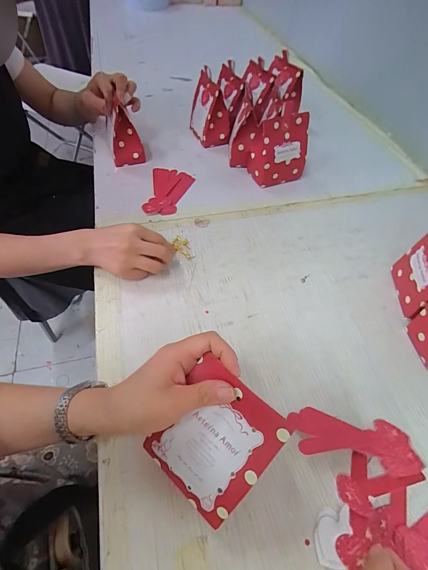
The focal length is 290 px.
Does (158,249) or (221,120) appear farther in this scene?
(221,120)

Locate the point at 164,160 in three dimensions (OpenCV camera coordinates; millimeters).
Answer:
(-101, -255, 603)

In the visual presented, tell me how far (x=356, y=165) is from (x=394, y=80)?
1.538ft

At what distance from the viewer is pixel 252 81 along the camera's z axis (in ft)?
2.157

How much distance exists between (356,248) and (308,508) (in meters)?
0.374

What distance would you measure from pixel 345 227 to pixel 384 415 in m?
0.308

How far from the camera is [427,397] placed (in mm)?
361

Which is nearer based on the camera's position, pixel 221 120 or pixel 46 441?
pixel 46 441

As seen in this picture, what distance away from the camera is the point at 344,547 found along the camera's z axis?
23.4 centimetres

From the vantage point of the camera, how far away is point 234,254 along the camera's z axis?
1.552 ft

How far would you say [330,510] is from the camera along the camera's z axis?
290 millimetres

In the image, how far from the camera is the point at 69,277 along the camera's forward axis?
746 mm

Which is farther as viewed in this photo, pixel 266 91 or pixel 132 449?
pixel 266 91

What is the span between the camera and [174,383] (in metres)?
0.251

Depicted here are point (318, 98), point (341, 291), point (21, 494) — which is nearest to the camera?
point (21, 494)

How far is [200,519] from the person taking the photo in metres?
0.282

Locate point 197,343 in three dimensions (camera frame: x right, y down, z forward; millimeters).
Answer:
(-14, 51, 256)

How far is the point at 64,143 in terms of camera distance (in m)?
1.900

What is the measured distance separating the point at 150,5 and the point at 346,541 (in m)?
1.626

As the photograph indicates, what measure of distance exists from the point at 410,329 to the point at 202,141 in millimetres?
537

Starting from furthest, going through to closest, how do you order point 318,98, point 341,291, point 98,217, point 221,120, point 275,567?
point 318,98
point 221,120
point 98,217
point 341,291
point 275,567

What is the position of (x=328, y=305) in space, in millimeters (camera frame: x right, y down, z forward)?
(168, 30, 432)
